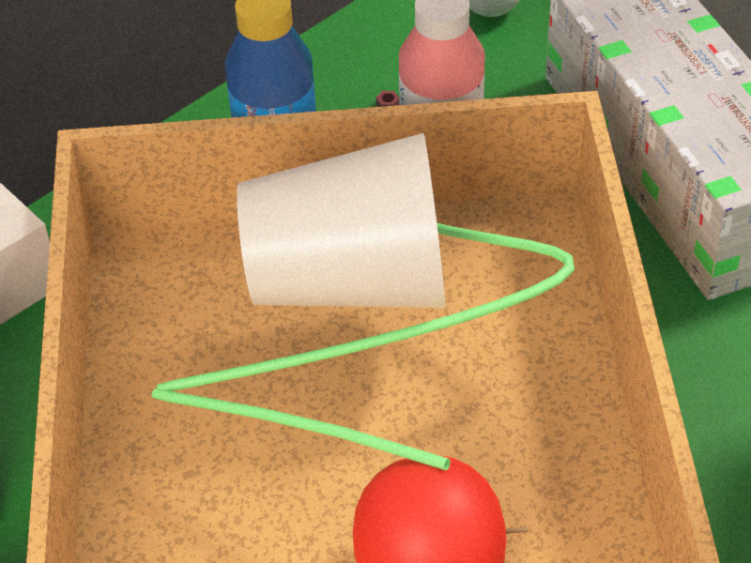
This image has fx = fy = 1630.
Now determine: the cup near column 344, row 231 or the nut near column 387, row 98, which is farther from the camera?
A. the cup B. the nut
B.
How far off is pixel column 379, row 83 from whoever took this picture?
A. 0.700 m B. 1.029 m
B.
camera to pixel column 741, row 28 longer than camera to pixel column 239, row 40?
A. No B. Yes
B.
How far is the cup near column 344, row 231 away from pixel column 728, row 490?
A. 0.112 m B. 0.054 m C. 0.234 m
C.
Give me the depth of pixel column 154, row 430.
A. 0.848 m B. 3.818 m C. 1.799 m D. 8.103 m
A.
